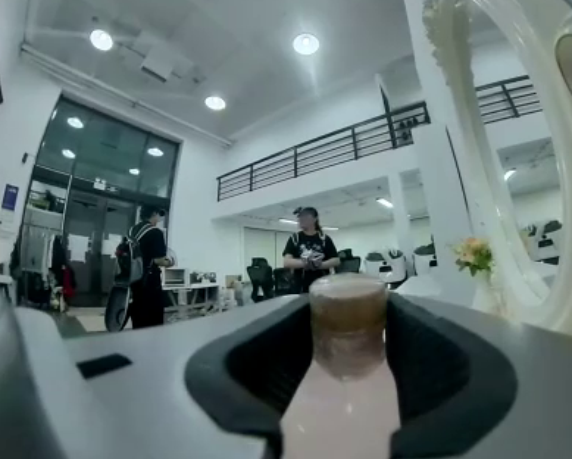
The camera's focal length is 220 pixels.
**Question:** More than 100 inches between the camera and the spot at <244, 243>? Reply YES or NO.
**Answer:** YES.

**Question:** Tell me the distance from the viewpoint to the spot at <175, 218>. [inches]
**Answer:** 230.6 inches.

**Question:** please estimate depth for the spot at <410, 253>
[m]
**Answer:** 2.923 meters.

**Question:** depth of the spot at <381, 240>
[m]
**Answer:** 5.003 meters.

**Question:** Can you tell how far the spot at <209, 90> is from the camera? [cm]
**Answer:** 482.8 centimeters.

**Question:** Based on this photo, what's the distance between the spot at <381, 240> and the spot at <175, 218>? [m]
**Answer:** 5.251 meters.

